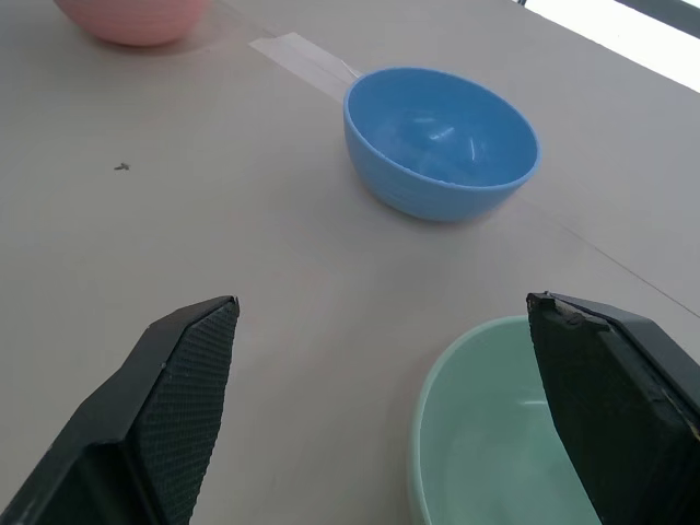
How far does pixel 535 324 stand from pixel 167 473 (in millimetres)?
79

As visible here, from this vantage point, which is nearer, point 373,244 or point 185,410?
point 185,410

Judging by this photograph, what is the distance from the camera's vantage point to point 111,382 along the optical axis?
6.4cm

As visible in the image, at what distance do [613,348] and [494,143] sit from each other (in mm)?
282

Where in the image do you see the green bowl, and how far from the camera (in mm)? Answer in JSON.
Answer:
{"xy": [492, 428], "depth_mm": 196}

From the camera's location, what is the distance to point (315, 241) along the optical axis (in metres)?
0.27

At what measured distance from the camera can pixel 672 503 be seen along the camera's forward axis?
60 mm

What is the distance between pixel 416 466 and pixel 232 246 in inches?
6.35

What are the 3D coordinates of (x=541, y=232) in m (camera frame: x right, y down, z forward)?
(0.146, -0.022, 0.318)

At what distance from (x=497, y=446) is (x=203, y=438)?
15.9cm

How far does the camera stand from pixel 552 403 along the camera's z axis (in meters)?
0.09

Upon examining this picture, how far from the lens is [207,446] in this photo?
0.08 meters

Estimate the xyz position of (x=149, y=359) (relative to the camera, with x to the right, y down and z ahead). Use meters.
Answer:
(-0.031, 0.015, 0.068)

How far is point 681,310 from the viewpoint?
0.30 meters

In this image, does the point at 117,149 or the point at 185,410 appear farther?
the point at 117,149

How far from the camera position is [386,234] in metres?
0.28

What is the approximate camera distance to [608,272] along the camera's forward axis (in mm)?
305

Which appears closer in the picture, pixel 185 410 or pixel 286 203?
pixel 185 410
